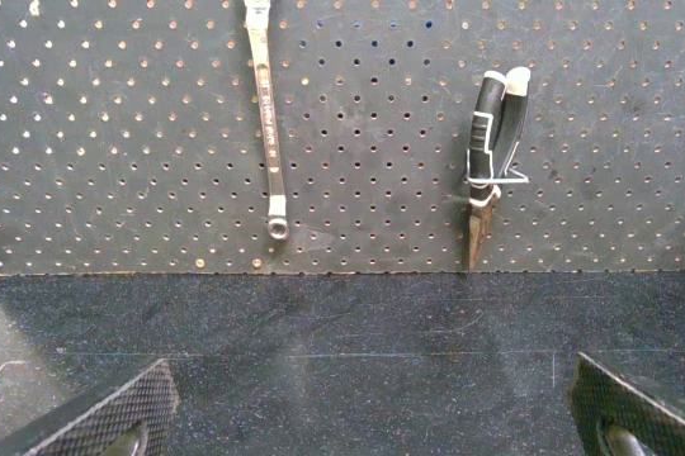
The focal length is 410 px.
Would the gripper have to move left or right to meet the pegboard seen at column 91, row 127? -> Left.
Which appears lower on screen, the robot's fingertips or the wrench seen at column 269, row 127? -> The robot's fingertips.
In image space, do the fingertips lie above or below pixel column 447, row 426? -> Above.
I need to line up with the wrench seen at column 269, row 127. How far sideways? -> Left 8.6 cm.
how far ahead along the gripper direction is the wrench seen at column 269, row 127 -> 23.9 cm.
